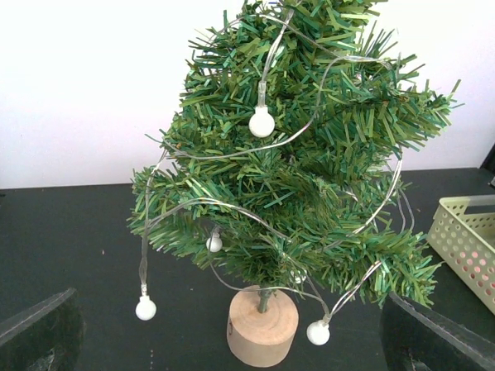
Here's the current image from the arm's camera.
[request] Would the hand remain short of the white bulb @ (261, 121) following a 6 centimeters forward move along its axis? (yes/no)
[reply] Yes
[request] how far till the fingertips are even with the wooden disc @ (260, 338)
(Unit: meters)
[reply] About 0.182 meters
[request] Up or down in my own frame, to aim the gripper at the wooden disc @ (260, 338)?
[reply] Down
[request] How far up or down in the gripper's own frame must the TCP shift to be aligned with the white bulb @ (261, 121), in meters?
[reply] Up: 0.031 meters
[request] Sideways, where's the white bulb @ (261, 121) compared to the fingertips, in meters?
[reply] Right: 0.016 meters
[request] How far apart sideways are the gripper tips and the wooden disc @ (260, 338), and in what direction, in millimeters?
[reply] Right: 28 millimeters
